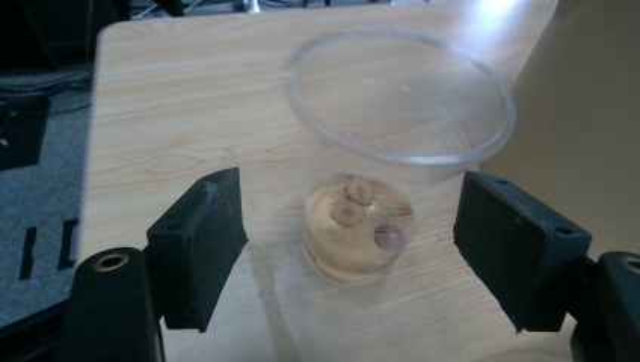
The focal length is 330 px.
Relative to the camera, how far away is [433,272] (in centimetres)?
16.4

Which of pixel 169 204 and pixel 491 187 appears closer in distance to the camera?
pixel 491 187

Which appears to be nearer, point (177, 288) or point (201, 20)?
point (177, 288)

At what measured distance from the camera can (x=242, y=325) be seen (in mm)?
142

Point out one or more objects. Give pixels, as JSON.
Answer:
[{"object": "clear plastic cup", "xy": [396, 151]}]

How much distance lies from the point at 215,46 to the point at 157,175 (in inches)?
5.87

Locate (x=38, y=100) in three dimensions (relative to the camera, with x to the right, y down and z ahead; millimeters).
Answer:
(-945, -273, 1092)

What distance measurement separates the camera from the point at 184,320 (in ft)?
0.239

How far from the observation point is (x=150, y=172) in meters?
0.189

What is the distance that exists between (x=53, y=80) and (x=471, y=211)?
1.425m

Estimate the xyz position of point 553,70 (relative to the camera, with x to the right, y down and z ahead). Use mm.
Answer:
(116, -56, 162)

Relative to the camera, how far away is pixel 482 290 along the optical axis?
0.160 metres

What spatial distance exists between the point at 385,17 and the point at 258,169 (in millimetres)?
251

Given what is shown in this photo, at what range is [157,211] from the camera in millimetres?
173

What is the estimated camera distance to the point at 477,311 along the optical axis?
153 millimetres

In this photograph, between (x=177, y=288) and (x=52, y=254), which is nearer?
(x=177, y=288)

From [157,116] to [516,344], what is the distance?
0.241 meters

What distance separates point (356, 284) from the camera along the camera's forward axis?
0.517ft
